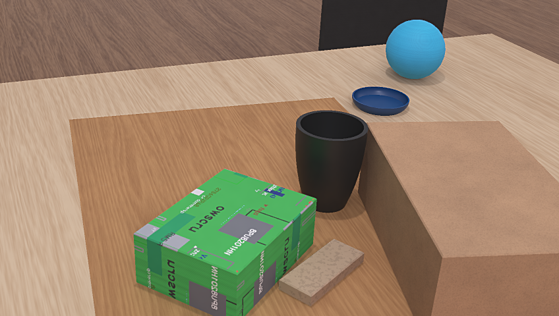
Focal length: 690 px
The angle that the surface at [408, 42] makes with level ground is 62 degrees.
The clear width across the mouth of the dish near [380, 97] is 0.056 m.
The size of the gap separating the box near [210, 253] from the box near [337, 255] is 0.004 m.
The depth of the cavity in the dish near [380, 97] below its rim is 0.008 m.
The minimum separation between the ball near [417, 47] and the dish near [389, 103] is 0.043 m.
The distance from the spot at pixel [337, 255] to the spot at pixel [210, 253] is 0.097 m.
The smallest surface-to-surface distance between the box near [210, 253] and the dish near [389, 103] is 0.233 m.
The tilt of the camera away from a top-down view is 62 degrees.
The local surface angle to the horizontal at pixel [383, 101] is 0 degrees.
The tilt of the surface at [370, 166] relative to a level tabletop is 90 degrees.
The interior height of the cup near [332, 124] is 0.063 m.
